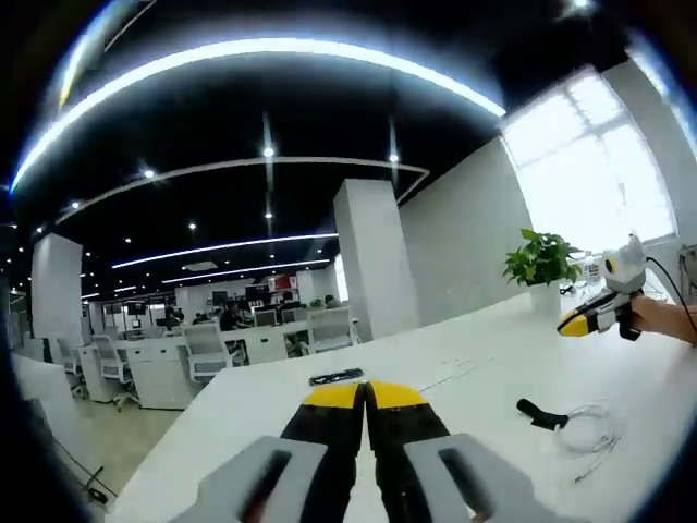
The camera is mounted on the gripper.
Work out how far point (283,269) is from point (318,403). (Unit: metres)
5.22
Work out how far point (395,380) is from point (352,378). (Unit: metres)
0.13
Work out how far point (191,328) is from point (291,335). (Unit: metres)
1.09
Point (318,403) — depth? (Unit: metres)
0.08
